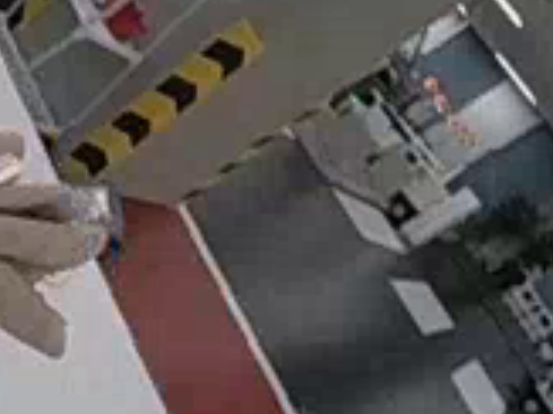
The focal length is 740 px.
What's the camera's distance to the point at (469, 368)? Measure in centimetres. 730.1 centimetres from the camera.
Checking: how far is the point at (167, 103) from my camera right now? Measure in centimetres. Depth: 232.6 centimetres.
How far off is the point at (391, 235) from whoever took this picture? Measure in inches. It's 320.5 inches away.
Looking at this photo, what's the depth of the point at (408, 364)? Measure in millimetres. The point at (408, 364) sits about 5428 millimetres away.
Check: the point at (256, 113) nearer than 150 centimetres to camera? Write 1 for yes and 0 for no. 0
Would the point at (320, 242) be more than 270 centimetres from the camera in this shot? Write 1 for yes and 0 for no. 1
